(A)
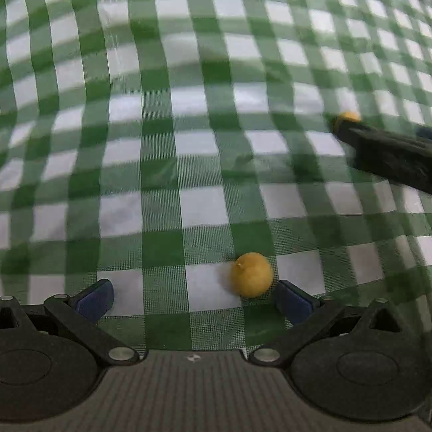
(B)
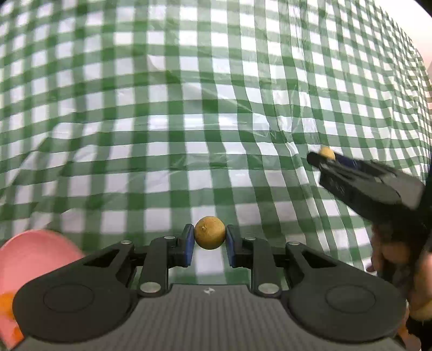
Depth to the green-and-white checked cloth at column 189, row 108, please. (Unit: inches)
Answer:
13
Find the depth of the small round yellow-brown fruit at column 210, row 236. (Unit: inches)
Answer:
5
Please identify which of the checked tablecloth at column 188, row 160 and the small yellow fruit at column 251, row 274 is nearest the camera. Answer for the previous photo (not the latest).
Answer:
small yellow fruit
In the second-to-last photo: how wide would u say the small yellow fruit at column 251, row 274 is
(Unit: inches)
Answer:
1
